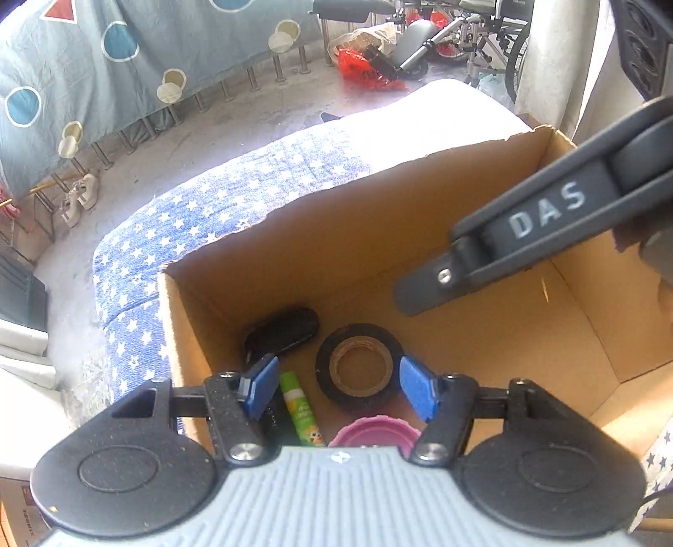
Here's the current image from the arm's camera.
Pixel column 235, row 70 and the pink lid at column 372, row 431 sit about 172.2 cm from each other.
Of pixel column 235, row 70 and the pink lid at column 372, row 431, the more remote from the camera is pixel column 235, row 70.
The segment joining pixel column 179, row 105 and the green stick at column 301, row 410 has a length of 174.6 cm.
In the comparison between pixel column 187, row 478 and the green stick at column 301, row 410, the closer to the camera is pixel column 187, row 478.
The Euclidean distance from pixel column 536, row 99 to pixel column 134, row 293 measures 138.1 cm.
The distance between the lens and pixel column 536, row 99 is 89.1 cm.
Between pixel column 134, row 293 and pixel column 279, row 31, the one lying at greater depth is pixel column 279, row 31.
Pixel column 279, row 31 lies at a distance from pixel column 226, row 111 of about 51.8 cm.
